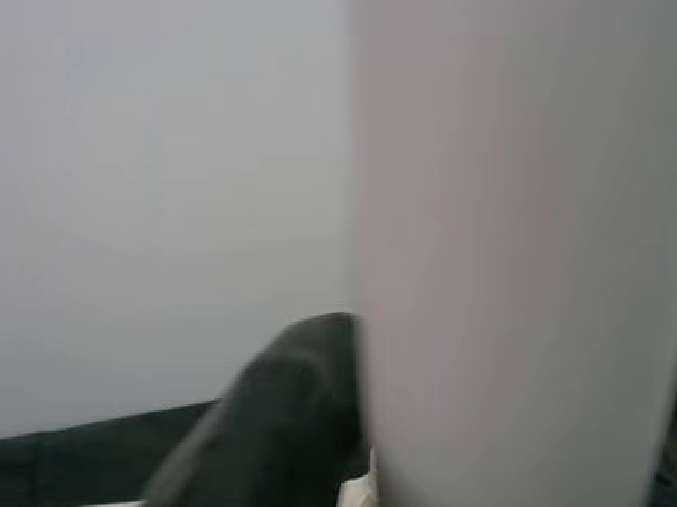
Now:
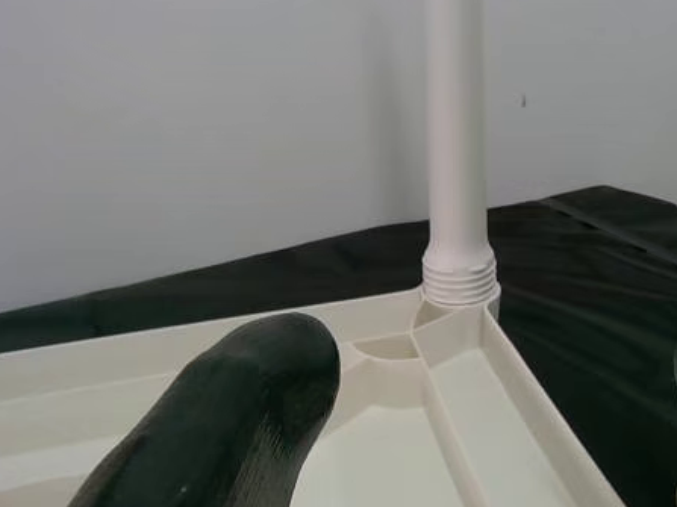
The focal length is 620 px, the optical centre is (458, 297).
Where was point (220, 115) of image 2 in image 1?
[143, 302]
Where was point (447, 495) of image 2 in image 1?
out of view
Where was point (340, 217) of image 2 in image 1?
hidden
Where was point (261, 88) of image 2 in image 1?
[189, 278]
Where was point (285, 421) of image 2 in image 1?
on the gripper
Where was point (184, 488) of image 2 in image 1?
on the gripper
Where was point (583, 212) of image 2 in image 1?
hidden
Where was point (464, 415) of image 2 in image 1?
out of view
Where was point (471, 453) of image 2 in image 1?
out of view
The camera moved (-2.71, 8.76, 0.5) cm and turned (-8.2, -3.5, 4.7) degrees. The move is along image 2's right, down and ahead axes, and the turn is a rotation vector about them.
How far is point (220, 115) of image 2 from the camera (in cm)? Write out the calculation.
In image 1: (143, 302)
Lens distortion: small
With the camera's turn undone = (143, 302) rotated by (8.2, 3.5, -4.7) degrees = (185, 238)
Shift in y = 238 - 115 = 123 px
Pixels from centre = 238 - 297 = -59 px
Depth = (focal length * move down - pixels from centre * move ahead) / shift = (620 * 8.76 - (-59) * 0.5) / 123 = (5431.2 - (-29.5)) / 123 = 5460.7 / 123 = 44.4 cm
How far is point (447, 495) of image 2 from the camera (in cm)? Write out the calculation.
In image 1: out of view, so can't triangulate
Estimated depth: about 27.5 cm
